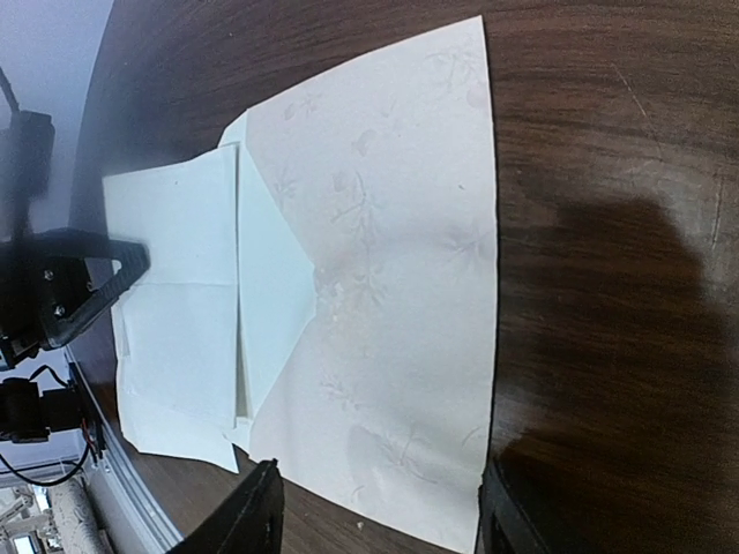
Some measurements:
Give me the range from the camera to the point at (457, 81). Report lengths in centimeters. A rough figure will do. 10 cm.
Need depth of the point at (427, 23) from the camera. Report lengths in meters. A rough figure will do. 0.10 m.
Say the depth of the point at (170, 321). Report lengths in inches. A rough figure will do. 8 in.
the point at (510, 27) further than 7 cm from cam Yes.
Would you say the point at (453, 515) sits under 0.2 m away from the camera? Yes.
